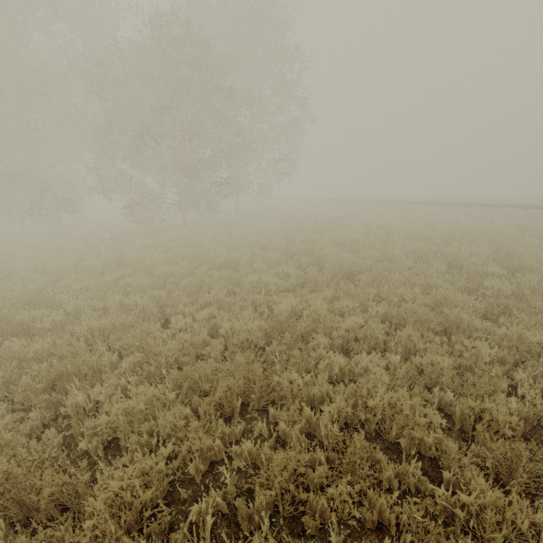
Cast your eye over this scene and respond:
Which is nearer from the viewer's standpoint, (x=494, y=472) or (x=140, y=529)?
(x=140, y=529)

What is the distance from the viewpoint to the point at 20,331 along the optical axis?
18.7 ft

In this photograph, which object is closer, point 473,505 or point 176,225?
point 473,505

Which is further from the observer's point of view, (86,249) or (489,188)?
(489,188)

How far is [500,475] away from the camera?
9.58ft

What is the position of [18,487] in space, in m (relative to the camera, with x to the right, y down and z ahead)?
(-2.63, 2.24, 2.82)

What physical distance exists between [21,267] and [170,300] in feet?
28.2

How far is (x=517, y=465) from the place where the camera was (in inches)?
114

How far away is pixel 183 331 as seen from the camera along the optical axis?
19.8 feet

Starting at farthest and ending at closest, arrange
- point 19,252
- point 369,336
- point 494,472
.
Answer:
point 19,252 → point 369,336 → point 494,472

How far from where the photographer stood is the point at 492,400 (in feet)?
11.4

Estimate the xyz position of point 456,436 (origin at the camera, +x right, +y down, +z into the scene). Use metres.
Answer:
(2.40, 2.14, 3.52)

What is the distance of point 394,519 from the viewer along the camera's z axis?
2461 mm

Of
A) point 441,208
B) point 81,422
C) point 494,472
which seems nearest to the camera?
point 494,472

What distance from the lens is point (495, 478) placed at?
118 inches

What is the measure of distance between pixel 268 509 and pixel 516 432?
2955mm

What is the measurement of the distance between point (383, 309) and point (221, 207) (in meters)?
30.1

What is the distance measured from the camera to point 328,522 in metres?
2.51

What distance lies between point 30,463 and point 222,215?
24.3 m

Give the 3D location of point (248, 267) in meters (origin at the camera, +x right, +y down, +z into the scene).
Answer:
(-0.87, -0.14, 10.16)

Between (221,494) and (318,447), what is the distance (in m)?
1.15

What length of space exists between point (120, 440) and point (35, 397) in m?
2.10
